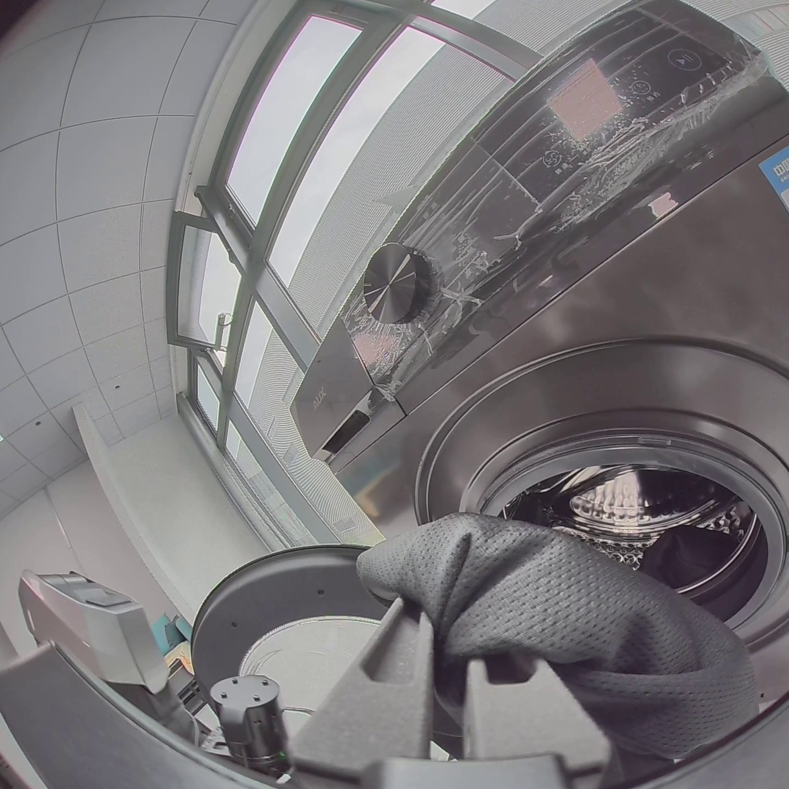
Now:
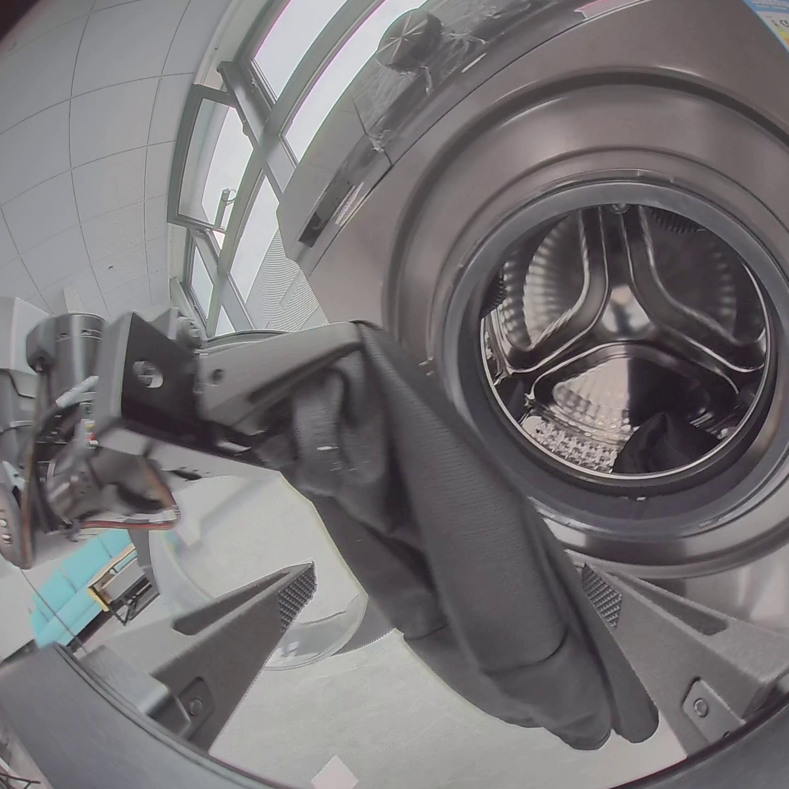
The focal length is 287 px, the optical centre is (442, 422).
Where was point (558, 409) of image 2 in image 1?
[578, 517]
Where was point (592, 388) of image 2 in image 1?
[607, 497]
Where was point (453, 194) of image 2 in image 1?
[470, 443]
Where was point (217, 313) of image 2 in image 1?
[226, 426]
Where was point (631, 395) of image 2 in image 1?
[643, 500]
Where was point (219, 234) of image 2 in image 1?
[220, 353]
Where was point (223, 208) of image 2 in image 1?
[221, 330]
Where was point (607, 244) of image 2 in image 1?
hidden
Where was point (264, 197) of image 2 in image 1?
[257, 320]
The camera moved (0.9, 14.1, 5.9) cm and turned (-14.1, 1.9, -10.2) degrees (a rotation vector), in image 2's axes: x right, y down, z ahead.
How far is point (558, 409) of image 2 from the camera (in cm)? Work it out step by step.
In image 1: (578, 517)
Lens distortion: too large to triangulate
Depth by eye ≈ 56.2 cm
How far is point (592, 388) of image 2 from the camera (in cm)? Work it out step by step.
In image 1: (607, 497)
Lens distortion: too large to triangulate
Depth by eye ≈ 50.7 cm
